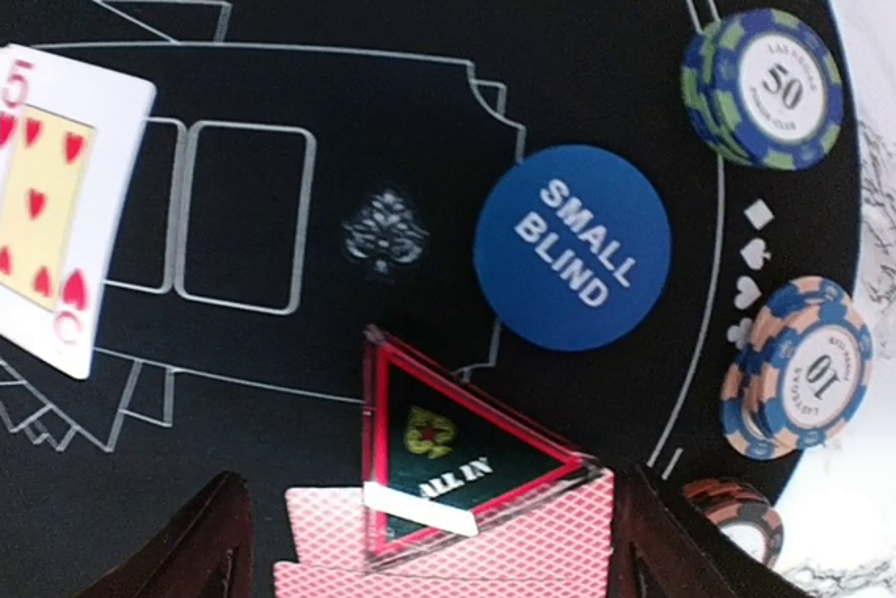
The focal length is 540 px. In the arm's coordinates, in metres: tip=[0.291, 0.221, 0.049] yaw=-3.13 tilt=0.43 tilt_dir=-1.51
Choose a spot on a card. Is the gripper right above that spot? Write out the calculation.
Card: pixel (66, 126)
Spot straight below the gripper: (435, 437)
Gap right in the image ≈ -0.105 m
Gap up in the image ≈ 0.082 m
Image right, in the arm's axes = (cos(yaw), sin(yaw)) = (cos(-3.13), sin(-3.13)) = (-1.000, -0.012)
Image up, in the arm's axes = (-sin(yaw), cos(yaw)) = (0.012, -1.000)
Move = gap right × image right + gap up × image up = -0.105 × (-1.000, -0.012) + 0.082 × (0.012, -1.000) = (0.106, -0.081) m
New position = tip + move = (0.291, 0.221) + (0.106, -0.081) = (0.397, 0.140) m
Distance to move = √(0.106² + (-0.081)²) = 0.133 m
Lined up (within 0.02 m)? 0.133 ≥ 0.02, so no
